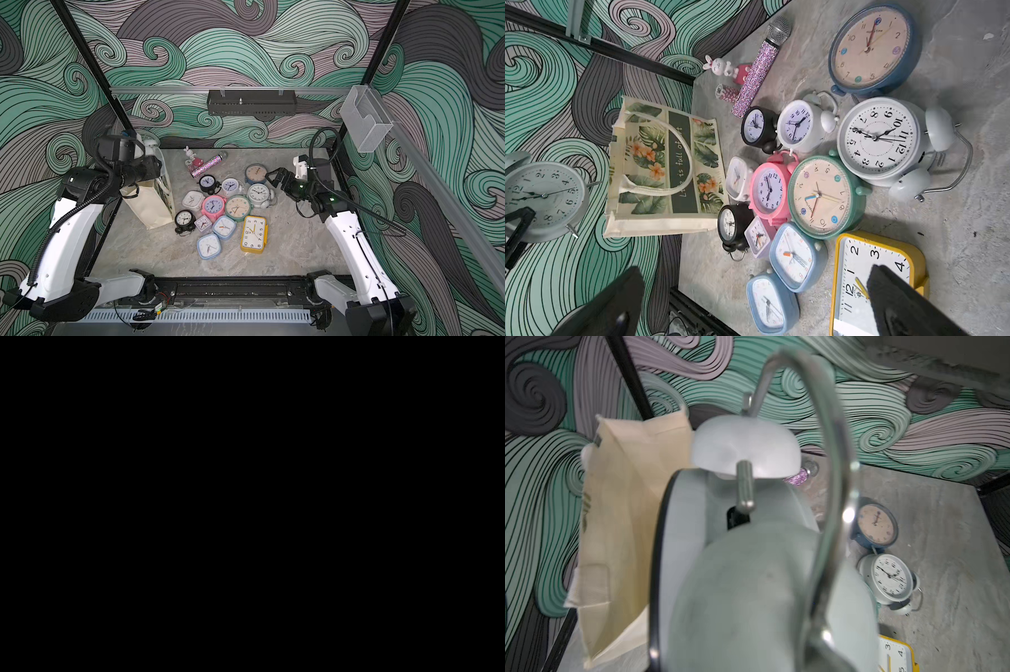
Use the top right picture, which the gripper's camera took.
How big is the sideways gap from the hand to the alarm clock at pixel column 540, row 195, and which way? A rough figure will do.

32 centimetres to the left

How far is the yellow clock at pixel column 857, row 257 in front of your fingers, counting only the direction they point? A rough figure will do.

16 centimetres

How far is the yellow clock at pixel column 857, row 257 laterally from where the fingertips are? A rough figure will do.

15 centimetres to the right

How far is the alarm clock at pixel column 540, row 195 beyond where the jaws currently end, along the gripper axis? A rough figure will do.

21 centimetres

